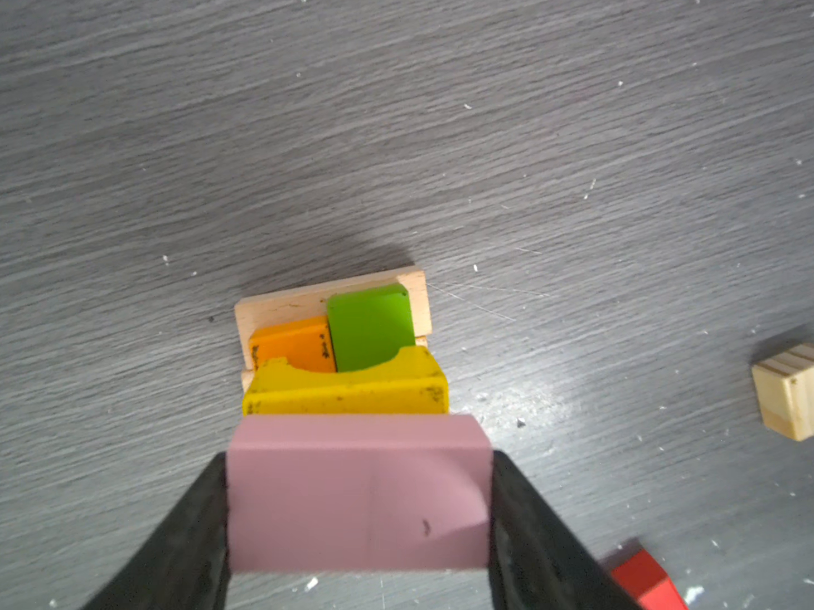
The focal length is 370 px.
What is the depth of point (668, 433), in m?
0.176
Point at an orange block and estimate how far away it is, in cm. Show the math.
Position in the image: (300, 341)
Edges: (252, 357), (331, 343)
Apparent size = √((331 - 252)² + (357 - 343)²) = 80 px
True size ≈ 2.8 cm
Depth = focal length × true size / apparent size = 370 × 2.8 / 80 = 12.9 cm
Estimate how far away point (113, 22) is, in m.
0.141
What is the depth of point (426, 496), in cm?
8.1
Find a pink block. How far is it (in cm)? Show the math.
Position in the image: (352, 492)
Edges: (228, 493), (490, 492)
Apparent size = √((490 - 228)² + (493 - 492)²) = 262 px
True size ≈ 5.7 cm
Depth = focal length × true size / apparent size = 370 × 5.7 / 262 = 8.0 cm
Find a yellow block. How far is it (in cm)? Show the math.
Position in the image: (405, 385)
Edges: (253, 380), (446, 379)
Apparent size = √((446 - 253)² + (380 - 379)²) = 193 px
True size ≈ 5.8 cm
Depth = focal length × true size / apparent size = 370 × 5.8 / 193 = 11.1 cm
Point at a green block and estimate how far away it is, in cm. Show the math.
Position in the image: (371, 322)
Edges: (331, 335), (412, 321)
Apparent size = √((412 - 331)² + (335 - 321)²) = 82 px
True size ≈ 2.9 cm
Depth = focal length × true size / apparent size = 370 × 2.9 / 82 = 13.1 cm
